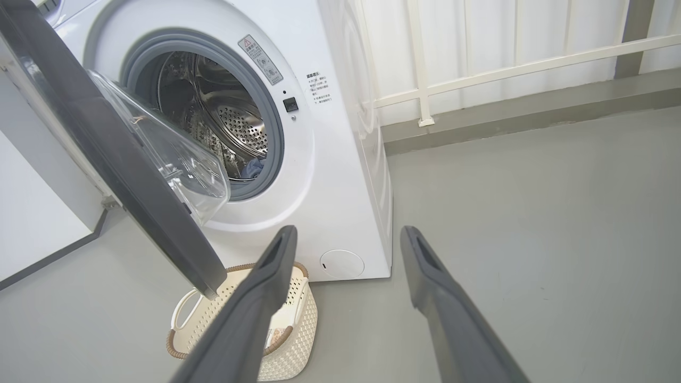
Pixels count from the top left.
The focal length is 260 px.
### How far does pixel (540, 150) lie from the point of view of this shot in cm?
91 centimeters

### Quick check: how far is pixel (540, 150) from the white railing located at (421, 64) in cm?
54 centimeters

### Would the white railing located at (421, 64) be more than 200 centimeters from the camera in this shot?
no

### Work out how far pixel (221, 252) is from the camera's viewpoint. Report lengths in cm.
65 centimeters

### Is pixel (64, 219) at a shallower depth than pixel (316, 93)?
no

